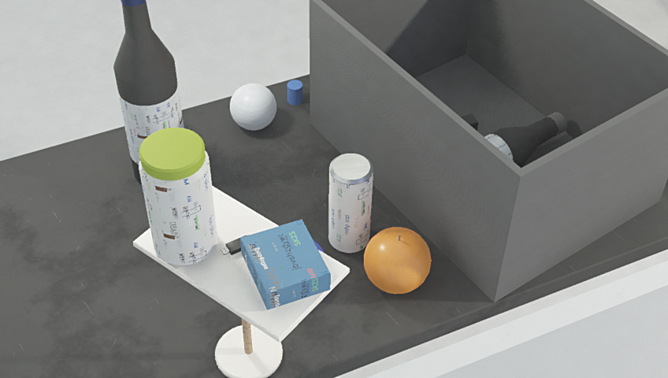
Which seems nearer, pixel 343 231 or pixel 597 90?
pixel 343 231

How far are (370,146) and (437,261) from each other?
179 millimetres

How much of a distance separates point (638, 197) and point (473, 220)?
0.258 meters

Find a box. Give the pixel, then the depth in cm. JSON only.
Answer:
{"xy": [285, 264], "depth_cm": 96.7}

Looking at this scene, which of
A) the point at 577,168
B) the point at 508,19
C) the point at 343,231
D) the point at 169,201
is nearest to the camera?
the point at 169,201

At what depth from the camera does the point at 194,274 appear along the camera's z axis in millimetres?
992

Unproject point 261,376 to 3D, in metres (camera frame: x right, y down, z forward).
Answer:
(-0.083, 0.214, 1.113)

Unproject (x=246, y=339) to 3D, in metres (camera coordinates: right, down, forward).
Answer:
(-0.100, 0.172, 1.112)

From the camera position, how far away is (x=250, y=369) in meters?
1.118

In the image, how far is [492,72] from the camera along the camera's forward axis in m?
1.495

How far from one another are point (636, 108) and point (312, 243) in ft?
1.379

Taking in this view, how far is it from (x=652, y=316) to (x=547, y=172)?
1.004 ft

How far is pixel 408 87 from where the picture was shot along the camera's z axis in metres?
1.154

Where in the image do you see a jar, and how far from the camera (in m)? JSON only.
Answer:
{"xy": [178, 195], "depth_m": 0.919}

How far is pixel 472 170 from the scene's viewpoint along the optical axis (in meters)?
1.114

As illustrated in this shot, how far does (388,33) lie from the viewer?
4.563ft

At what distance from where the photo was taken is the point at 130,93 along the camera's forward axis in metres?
1.208

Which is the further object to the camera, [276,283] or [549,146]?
[549,146]

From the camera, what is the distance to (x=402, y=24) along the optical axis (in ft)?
4.583
